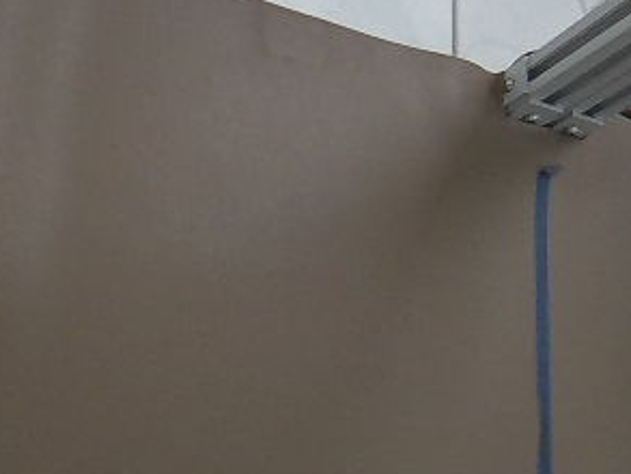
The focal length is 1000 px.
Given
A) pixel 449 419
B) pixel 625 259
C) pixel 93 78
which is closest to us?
pixel 93 78

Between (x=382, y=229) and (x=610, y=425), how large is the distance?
18.9 cm

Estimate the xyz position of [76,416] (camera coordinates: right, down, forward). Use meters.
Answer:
(-0.112, 0.084, 0.461)

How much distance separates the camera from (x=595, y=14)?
589 mm

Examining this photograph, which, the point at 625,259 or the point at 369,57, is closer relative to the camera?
the point at 369,57

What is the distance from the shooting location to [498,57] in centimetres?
82.1

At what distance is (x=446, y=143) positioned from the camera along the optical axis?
0.625 meters

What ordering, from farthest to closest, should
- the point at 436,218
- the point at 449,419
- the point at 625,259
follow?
the point at 625,259 > the point at 436,218 > the point at 449,419

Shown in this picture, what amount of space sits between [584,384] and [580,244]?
0.092m

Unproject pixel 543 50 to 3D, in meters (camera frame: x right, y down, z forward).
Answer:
(0.138, -0.112, 0.625)

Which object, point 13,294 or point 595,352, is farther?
point 595,352

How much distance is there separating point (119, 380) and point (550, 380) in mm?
268

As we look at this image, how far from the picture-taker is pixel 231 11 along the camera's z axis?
0.579 m

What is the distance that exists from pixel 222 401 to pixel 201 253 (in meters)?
0.079

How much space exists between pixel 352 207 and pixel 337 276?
0.044 meters

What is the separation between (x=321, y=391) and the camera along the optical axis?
20.79 inches

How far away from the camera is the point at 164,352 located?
0.492 meters

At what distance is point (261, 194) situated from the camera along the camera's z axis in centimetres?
54.9

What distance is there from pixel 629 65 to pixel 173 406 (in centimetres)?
33.1

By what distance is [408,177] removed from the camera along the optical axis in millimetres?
602

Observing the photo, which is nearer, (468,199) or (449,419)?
(449,419)

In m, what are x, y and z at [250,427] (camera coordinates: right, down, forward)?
(-0.033, 0.097, 0.501)

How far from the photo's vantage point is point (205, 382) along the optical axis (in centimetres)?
49.8
